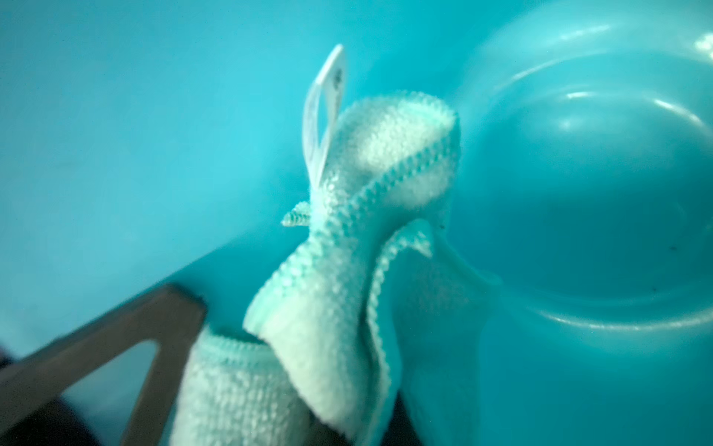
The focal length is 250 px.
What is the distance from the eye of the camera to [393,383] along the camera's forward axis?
0.213ft

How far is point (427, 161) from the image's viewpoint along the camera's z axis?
0.076 metres

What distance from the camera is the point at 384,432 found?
0.059m
